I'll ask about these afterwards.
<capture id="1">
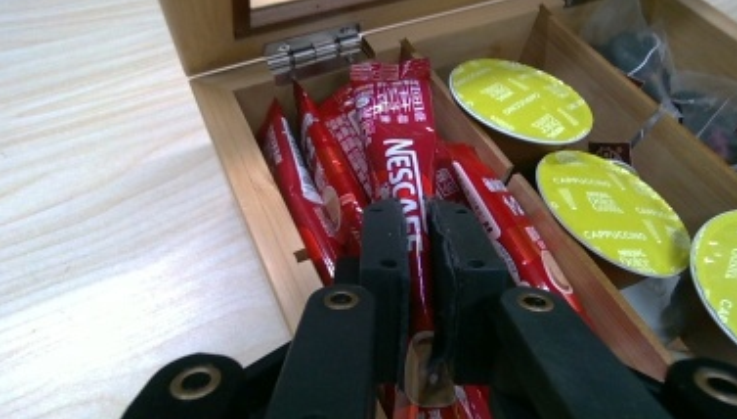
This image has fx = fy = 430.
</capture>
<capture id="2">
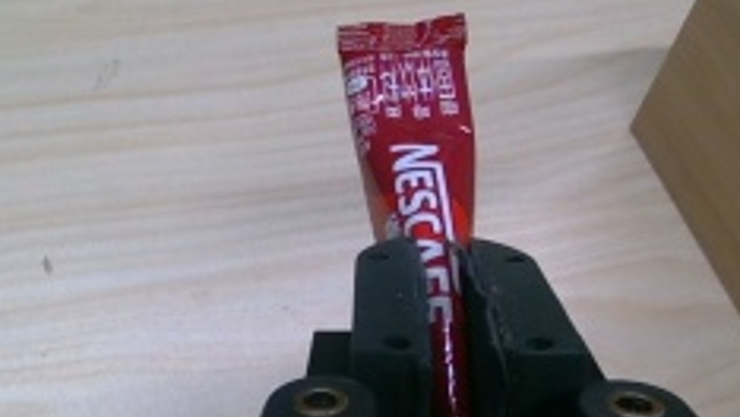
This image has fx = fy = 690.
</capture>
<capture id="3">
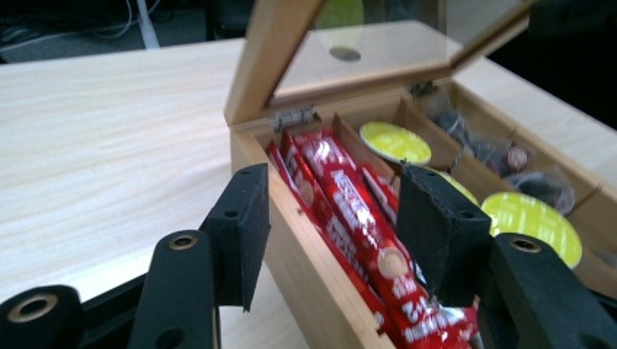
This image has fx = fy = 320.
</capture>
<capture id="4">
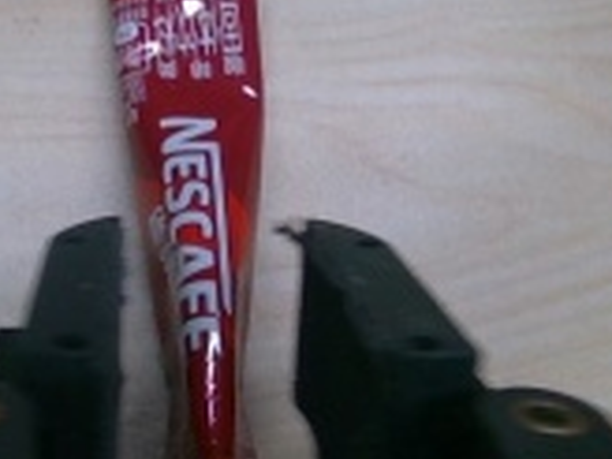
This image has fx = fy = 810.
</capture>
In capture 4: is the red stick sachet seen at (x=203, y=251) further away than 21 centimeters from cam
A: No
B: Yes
A
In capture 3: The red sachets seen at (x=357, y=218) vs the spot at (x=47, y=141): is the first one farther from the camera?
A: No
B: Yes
A
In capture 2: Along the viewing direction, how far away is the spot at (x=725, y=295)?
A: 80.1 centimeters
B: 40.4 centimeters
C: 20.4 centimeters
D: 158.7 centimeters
C
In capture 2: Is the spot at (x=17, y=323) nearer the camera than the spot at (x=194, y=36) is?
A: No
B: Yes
B
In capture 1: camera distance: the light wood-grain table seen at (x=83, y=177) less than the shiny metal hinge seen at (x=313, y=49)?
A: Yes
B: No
B
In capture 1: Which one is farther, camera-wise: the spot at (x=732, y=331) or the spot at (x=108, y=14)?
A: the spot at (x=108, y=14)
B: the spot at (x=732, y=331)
A
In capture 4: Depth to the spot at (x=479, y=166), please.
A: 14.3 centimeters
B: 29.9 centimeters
A
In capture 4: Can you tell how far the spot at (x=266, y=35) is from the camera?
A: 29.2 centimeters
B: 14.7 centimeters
B
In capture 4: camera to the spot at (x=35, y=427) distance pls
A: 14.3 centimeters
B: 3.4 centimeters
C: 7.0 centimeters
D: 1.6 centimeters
C
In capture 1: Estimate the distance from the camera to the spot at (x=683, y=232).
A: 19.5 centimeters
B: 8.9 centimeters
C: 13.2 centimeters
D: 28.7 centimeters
C
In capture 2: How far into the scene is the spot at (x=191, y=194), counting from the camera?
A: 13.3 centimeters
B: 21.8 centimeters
B
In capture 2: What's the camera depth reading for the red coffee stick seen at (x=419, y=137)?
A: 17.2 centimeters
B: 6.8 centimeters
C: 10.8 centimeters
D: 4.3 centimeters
C
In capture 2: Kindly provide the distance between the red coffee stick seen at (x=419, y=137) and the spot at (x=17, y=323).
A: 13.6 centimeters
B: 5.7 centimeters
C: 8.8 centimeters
A
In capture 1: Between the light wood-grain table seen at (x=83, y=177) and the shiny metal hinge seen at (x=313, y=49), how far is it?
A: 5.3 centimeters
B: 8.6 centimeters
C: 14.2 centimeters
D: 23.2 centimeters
C
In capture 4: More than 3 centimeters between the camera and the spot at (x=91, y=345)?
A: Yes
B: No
A
